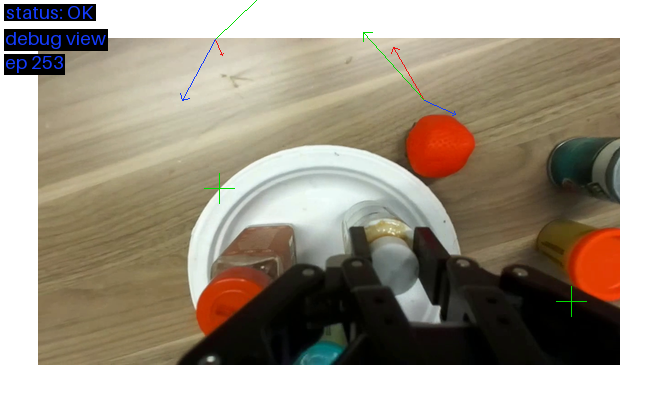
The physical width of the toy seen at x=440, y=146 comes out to four centimetres.
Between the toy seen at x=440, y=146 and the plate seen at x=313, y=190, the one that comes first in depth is the toy.
